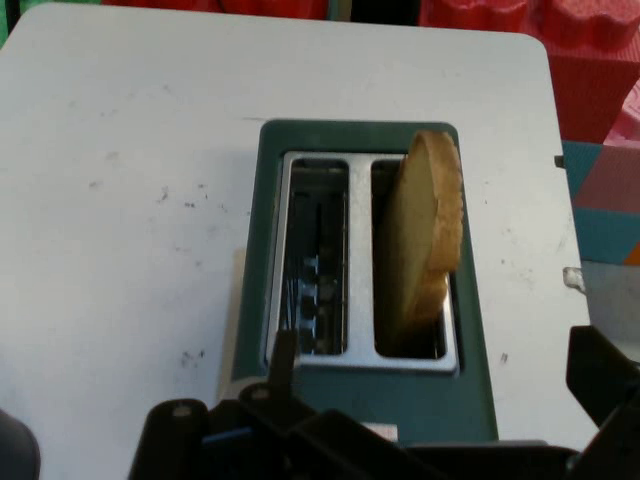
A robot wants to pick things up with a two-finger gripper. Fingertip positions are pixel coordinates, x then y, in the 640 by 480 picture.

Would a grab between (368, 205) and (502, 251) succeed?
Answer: Yes

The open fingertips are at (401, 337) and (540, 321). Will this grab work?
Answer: No

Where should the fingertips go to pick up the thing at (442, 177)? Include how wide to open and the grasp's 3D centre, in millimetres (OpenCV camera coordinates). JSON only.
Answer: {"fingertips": [[394, 208], [473, 211]], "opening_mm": 41, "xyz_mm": [59, -15, 316]}

